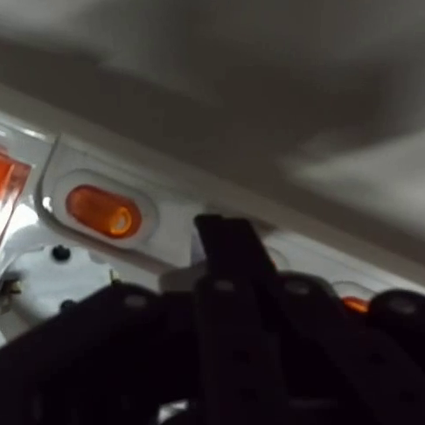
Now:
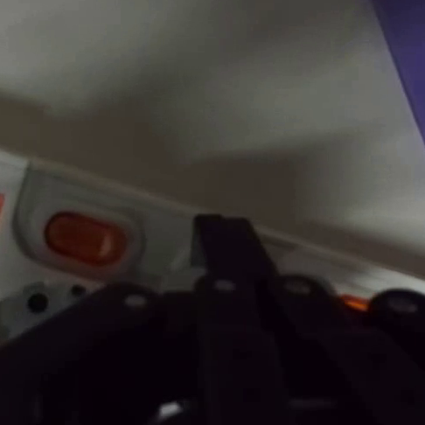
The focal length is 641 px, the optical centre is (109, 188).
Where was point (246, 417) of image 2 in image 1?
on the gripper
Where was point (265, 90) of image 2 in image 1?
out of view
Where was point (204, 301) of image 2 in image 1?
on the gripper
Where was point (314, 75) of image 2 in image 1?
out of view
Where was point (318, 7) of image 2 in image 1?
out of view
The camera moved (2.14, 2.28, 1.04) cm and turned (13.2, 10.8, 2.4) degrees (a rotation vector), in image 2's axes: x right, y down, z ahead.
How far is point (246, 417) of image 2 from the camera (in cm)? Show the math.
Match in image 1: it moves with the camera, so can't triangulate
Depth by eye ≈ 8.3 cm
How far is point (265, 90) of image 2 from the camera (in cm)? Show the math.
Match in image 1: out of view, so can't triangulate
Depth by eye ≈ 21.4 cm
